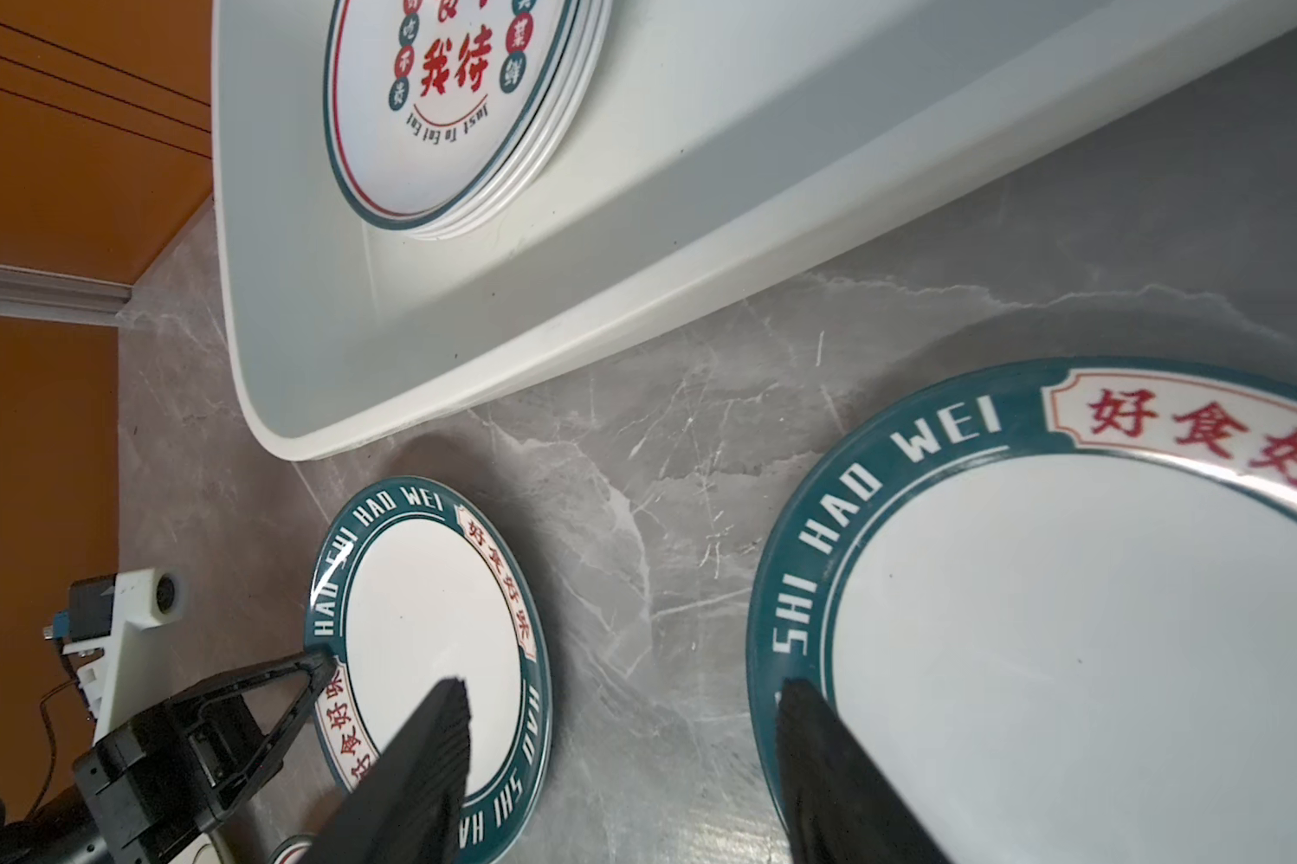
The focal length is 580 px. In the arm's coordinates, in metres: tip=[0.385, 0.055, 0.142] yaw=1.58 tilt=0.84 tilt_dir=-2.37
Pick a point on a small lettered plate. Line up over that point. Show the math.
Small lettered plate: pixel (1116, 581)
Where the gripper would land: (834, 575)
Offset right in the image ~ 0.070 m
Offset up in the image ~ 0.006 m
Image right, in the arm's axes = (cos(yaw), sin(yaw)) = (cos(1.58), sin(1.58)) = (-0.009, 1.000)
Image up, in the arm's axes = (-sin(yaw), cos(yaw)) = (-1.000, -0.009)
Move = offset right * image right + offset up * image up = 0.070 * (-0.009, 1.000) + 0.006 * (-1.000, -0.009) = (-0.007, 0.070) m
Goal = tip + move = (0.385, 0.055) + (-0.007, 0.070) = (0.378, 0.125) m
Distance to move = sqrt((-0.007)**2 + 0.070**2) = 0.070 m
Lined up already (within 0.02 m)? 0.070 >= 0.02, so no
